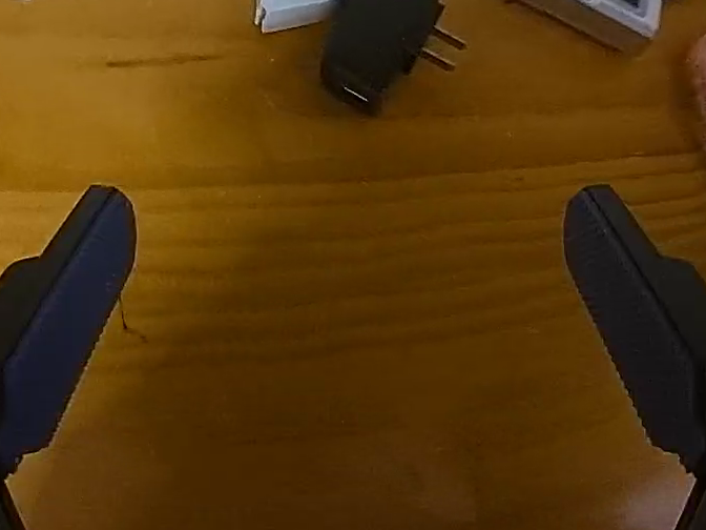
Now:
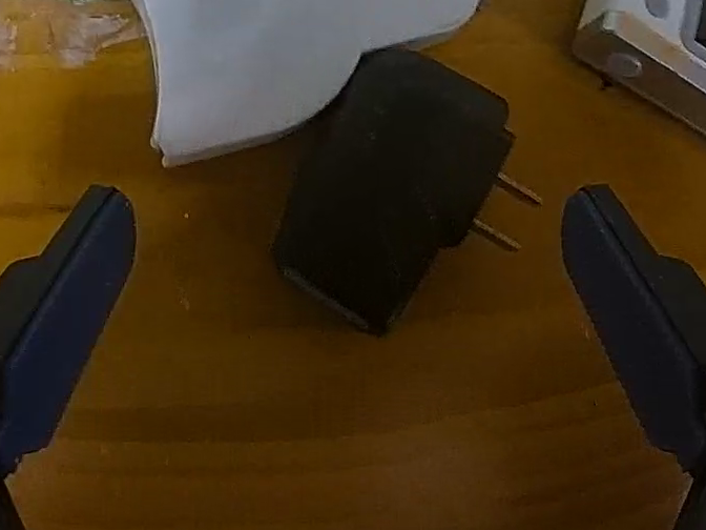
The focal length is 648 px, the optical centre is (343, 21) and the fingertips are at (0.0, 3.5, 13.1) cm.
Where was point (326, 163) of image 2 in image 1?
[346, 15]
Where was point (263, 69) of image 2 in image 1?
out of view
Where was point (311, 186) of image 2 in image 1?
[338, 29]
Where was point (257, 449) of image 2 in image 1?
[313, 188]
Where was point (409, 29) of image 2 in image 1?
out of view
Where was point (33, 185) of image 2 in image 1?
[186, 46]
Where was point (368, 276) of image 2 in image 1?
[368, 74]
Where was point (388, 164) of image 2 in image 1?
[377, 13]
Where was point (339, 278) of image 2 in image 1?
[356, 67]
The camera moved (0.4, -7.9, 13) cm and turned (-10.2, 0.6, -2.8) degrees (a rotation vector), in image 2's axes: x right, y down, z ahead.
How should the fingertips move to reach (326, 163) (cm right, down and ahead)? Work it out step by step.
Same point in image 1: (346, 15)
Lens distortion: small
Without the rotation = (346, 15) rotated by (10.2, -0.6, 2.8) degrees = (342, -102)
Parallax in y = -102 - 163 = -265 px
Pixels from centre = -102 - 21 = -123 px
Depth = (focal length · move down - pixels from centre · move ahead) / parallax = (648 · (-7.9) - (-123) · 13) / (-265) = (-5119.2 - (-1599)) / (-265) = -3520.2 / (-265) = 13.3 cm
Right of the camera = (x - centre x) · depth / focal length = (326 - 343) · 13.3 / 648 = -0.3 cm
Down from the camera = (y - centre y) · depth / focal length = (163 - 21) · 13.3 / 648 = 2.9 cm
Offset = (right, down, depth) - fingertips = (-0.3, 2.9, 13.3) - (0.0, 3.5, 13.1) = (-0.3, -0.6, 0.2) cm
Would closing now pinch that exact spot? yes
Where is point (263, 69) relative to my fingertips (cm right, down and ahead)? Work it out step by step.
Same point in image 1: out of view, so can't triangulate
Estimated depth ≈ 13.7 cm
Right of the camera = (x - centre x) · depth / focal length = (263 - 343) · 13.7 / 648 = -1.7 cm
Down from the camera = (y - centre y) · depth / focal length = (69 - 21) · 13.7 / 648 = 1.0 cm
Offset = (right, down, depth) - fingertips = (-1.7, 1.0, 13.7) - (0.0, 3.5, 13.1) = (-1.7, -2.5, 0.6) cm
Would closing now pinch that exact spot? no
